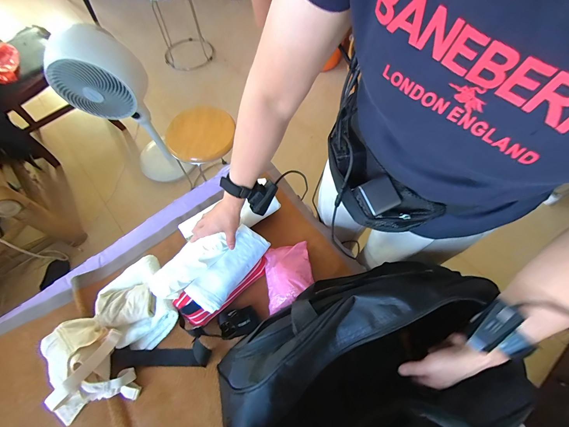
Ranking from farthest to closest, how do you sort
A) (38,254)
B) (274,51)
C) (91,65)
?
(38,254)
(91,65)
(274,51)

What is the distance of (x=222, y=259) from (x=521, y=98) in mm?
601

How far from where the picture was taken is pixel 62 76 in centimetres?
85.2

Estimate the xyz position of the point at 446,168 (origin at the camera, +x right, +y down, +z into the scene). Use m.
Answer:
(0.181, -0.050, 0.295)

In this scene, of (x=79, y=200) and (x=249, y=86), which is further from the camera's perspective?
(x=79, y=200)

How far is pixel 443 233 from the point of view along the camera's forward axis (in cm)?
44.8

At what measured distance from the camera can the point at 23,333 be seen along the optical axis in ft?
2.17

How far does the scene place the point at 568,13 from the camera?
15.0 cm

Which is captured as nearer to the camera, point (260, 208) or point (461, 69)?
point (461, 69)

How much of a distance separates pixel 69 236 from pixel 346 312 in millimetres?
1368

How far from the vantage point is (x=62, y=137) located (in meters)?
1.47

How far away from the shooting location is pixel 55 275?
1.25m

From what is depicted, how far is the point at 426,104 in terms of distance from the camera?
8.95 inches

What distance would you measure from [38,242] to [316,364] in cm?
136.8

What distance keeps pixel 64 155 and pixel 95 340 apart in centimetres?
140.8

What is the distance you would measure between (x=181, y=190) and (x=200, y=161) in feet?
2.32

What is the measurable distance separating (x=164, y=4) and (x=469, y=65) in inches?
95.11

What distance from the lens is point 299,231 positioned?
2.512 feet

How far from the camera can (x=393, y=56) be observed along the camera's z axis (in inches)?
8.66

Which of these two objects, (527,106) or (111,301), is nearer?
(527,106)

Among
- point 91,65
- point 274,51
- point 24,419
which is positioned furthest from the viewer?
point 91,65

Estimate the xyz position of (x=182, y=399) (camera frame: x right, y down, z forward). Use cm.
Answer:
(-23.9, 43.5, 62.0)

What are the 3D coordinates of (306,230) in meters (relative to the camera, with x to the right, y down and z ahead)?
(0.063, 0.050, 0.774)
